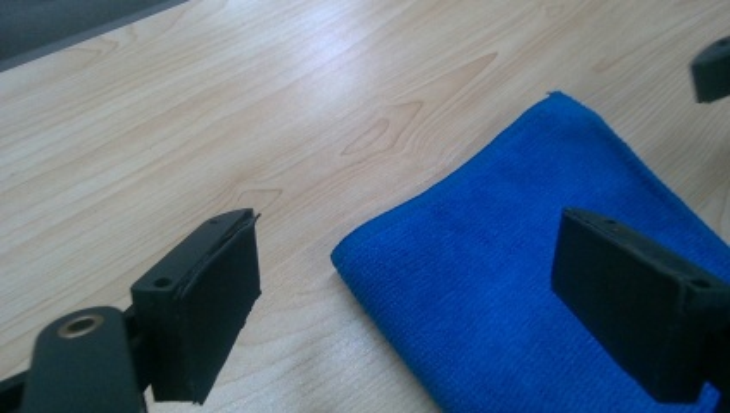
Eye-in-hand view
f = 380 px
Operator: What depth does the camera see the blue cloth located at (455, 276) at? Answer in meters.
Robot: 0.158
